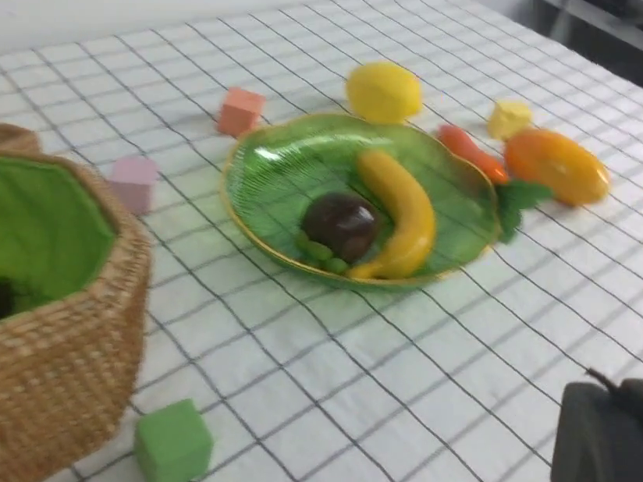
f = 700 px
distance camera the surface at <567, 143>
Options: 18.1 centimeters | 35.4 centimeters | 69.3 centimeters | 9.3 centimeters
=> 69.3 centimeters
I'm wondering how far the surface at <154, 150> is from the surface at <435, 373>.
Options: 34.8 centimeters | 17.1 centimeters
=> 34.8 centimeters
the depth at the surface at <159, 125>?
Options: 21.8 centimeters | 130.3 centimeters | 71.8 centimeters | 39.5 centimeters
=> 71.8 centimeters
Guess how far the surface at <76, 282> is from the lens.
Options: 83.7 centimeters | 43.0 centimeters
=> 43.0 centimeters
